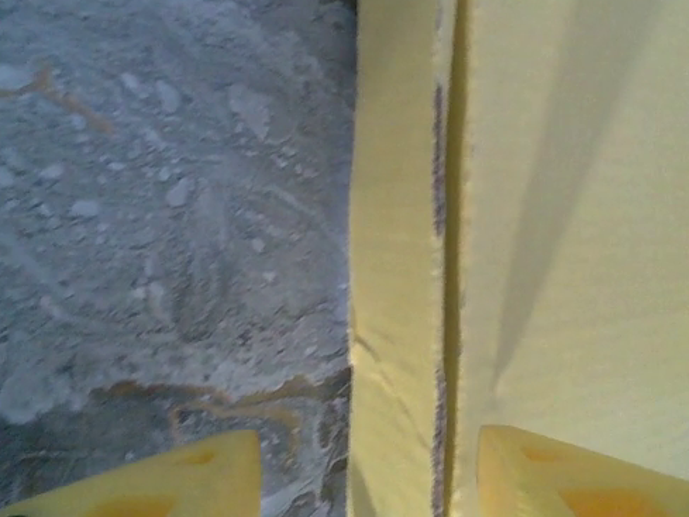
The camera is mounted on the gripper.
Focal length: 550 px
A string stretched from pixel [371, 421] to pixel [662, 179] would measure 9.2cm.
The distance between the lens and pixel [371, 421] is 11.5cm.
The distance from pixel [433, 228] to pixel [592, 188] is 4.6cm.
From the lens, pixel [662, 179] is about 13.2cm away.
